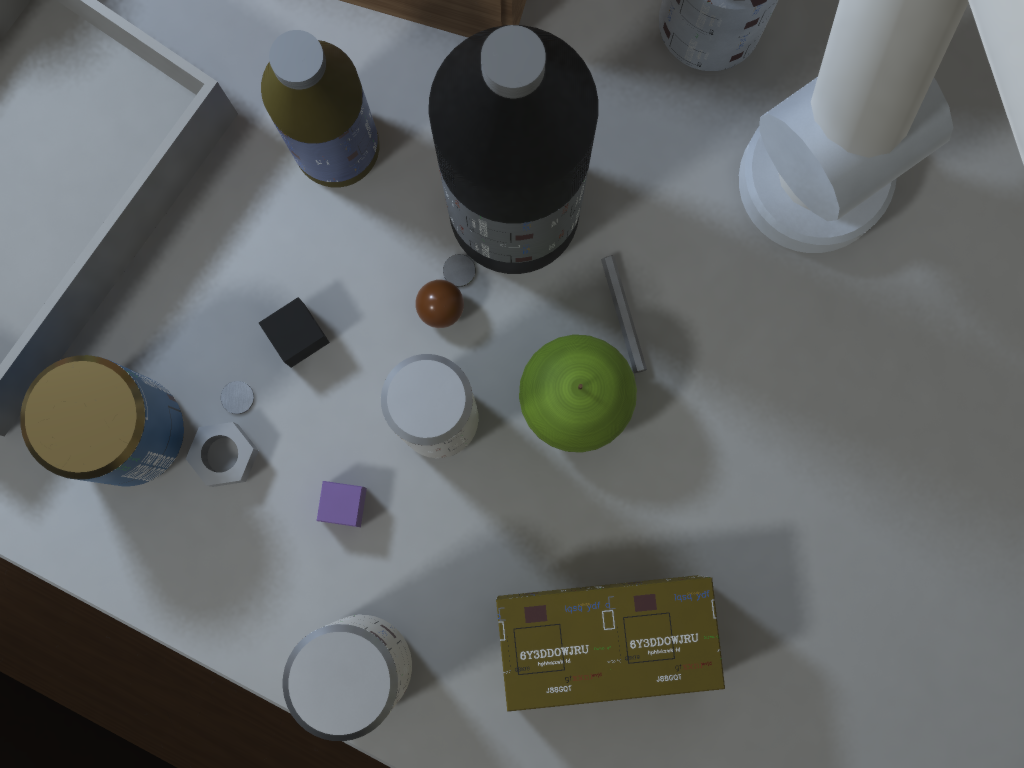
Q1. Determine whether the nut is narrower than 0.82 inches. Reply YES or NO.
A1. NO

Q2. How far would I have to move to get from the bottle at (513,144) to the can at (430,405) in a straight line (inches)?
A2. Around 7.1 inches

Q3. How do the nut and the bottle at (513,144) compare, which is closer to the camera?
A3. The bottle

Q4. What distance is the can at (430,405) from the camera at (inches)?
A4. Around 32.8 inches

